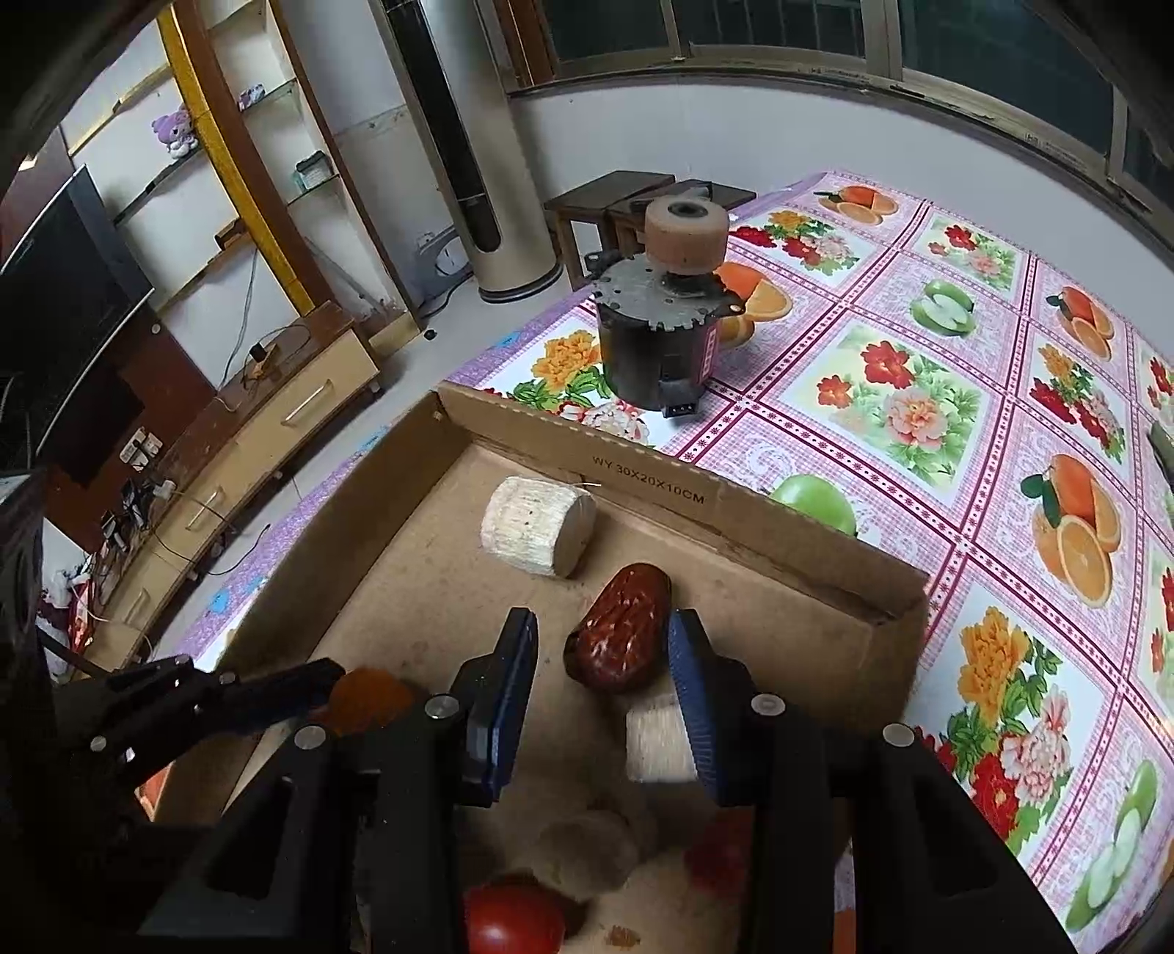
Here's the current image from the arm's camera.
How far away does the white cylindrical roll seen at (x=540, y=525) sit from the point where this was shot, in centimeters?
Estimated at 14.6 centimeters.
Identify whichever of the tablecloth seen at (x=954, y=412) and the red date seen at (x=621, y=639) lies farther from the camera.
That's the tablecloth.
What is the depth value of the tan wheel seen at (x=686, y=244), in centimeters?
Approximately 14.6 centimeters.
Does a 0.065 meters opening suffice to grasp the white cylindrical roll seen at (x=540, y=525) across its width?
Yes
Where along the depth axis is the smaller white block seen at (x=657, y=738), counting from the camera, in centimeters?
Depth: 10.9 centimeters.
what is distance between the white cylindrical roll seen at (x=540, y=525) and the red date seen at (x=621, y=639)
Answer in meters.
I get 0.045 meters.
